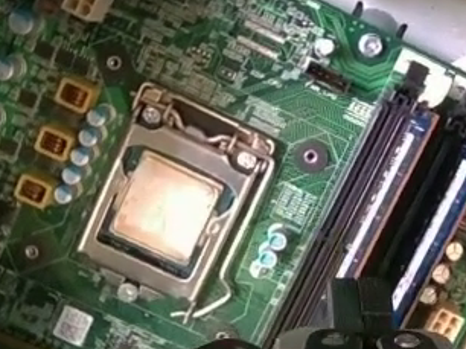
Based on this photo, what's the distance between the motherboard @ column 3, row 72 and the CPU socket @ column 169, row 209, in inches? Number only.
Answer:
2.8
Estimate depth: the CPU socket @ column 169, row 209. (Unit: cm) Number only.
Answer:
20.9
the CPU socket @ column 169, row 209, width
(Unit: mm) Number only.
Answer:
51
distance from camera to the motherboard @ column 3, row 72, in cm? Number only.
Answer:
19.7
